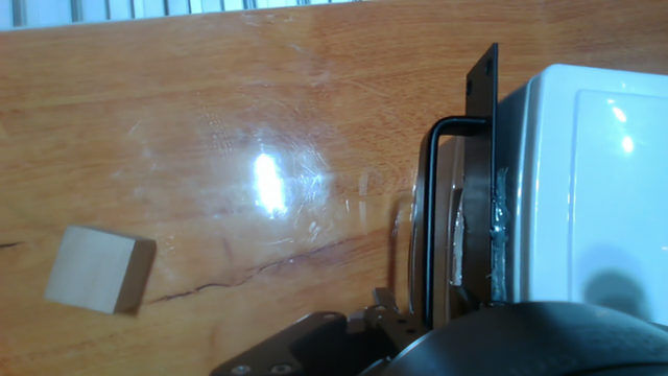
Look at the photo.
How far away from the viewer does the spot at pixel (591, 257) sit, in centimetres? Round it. Somewhere near 19 cm.
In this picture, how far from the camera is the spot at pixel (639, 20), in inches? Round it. 17 in from the camera.
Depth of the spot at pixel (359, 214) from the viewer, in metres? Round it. 0.38 m, roughly.
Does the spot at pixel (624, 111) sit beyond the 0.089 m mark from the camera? yes
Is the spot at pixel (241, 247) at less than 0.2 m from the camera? no
